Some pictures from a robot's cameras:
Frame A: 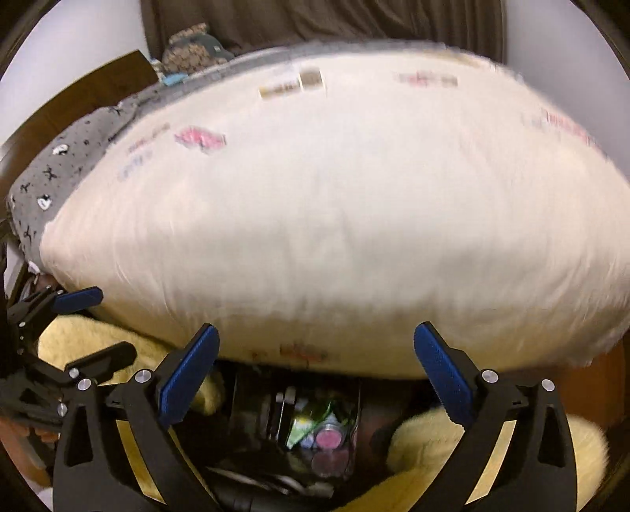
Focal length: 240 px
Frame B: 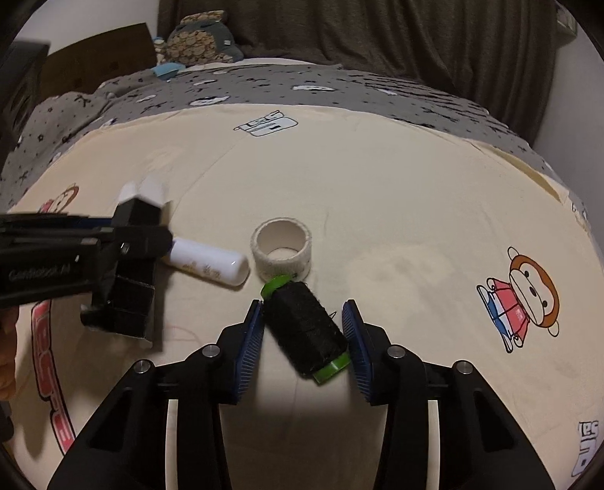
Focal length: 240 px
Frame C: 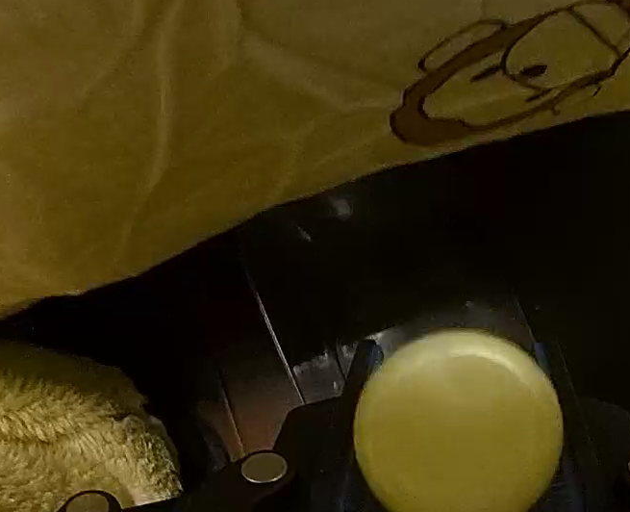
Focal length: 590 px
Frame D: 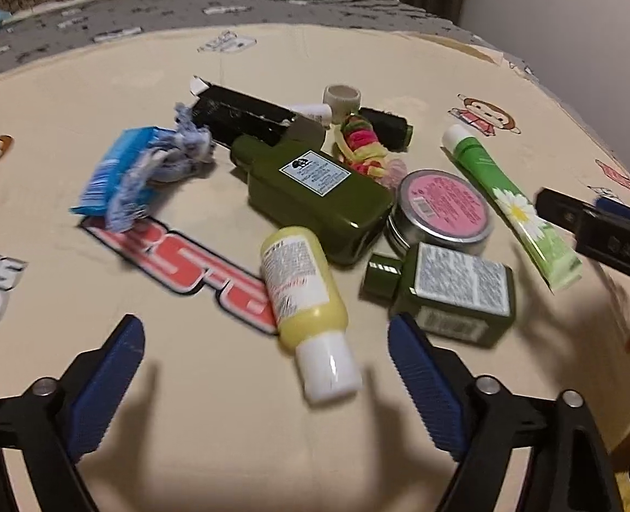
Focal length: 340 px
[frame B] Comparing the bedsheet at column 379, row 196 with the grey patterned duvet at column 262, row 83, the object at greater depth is the grey patterned duvet.
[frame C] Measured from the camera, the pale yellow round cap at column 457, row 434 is 3.1 inches away.
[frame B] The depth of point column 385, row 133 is 10.9 inches.
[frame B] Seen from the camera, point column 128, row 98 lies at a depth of 23.9 inches.
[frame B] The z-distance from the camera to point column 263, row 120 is 11.6 inches.
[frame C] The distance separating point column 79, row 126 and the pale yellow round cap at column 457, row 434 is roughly 3.3 inches.
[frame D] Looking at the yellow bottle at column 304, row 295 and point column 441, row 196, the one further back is point column 441, row 196.
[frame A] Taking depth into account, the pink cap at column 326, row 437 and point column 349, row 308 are 16.7 inches apart.
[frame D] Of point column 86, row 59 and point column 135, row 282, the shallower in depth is point column 135, row 282.
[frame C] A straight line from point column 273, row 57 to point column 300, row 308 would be 5.2 inches long.
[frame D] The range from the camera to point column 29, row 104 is 10.1 inches.
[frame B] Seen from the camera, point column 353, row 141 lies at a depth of 10.0 inches.
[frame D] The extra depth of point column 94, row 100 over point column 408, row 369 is 6.5 inches.
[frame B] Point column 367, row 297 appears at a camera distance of 5.1 inches.
